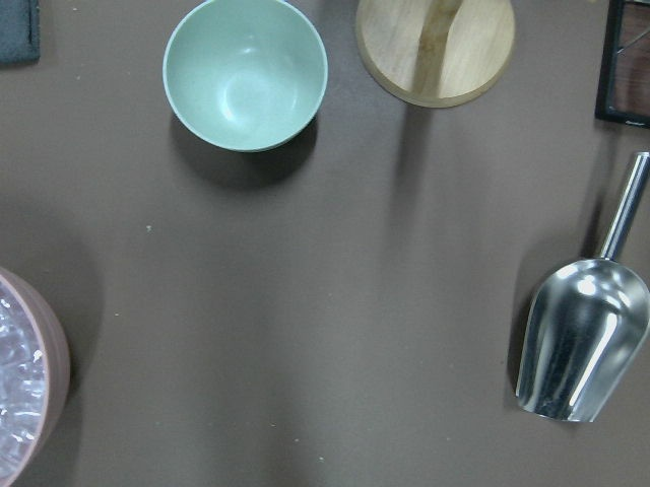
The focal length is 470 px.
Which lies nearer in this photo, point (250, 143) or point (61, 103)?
point (250, 143)

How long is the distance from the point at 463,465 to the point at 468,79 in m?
0.348

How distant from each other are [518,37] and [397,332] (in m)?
0.302

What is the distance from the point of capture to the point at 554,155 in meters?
0.438

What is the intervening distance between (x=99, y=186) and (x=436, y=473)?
39.8cm

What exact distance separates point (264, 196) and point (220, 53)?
13.3cm

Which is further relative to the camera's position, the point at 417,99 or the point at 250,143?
the point at 417,99

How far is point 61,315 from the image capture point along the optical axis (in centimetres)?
41.9

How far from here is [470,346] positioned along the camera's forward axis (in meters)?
0.423

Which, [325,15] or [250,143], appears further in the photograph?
[325,15]

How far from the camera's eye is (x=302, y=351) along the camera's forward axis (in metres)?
0.420

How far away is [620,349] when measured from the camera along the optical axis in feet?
1.288

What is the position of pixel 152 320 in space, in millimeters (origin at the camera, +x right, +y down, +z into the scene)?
(-155, 70, 421)

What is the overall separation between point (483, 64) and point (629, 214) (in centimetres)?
18.2

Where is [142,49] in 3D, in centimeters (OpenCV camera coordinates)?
(-17.2, -18.1, 44.0)

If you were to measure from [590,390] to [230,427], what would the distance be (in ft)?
1.023

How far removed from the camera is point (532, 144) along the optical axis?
0.438m

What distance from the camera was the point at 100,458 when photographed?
1.346 ft

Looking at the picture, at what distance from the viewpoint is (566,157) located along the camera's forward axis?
0.438 metres

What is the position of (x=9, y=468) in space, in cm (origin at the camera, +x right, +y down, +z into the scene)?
(-23.6, 16.9, 34.8)

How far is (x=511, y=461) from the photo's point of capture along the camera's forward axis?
16.33 inches
